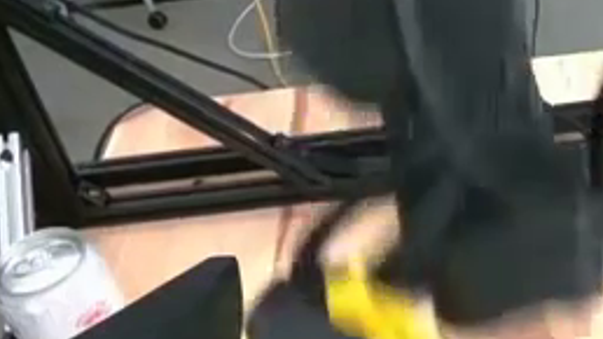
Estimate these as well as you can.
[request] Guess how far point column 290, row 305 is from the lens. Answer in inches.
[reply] 10.3
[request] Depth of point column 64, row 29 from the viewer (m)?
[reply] 0.585
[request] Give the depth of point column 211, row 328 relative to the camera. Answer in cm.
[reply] 9.2
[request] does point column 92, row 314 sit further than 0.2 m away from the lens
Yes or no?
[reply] Yes
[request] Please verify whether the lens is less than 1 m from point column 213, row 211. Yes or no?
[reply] Yes
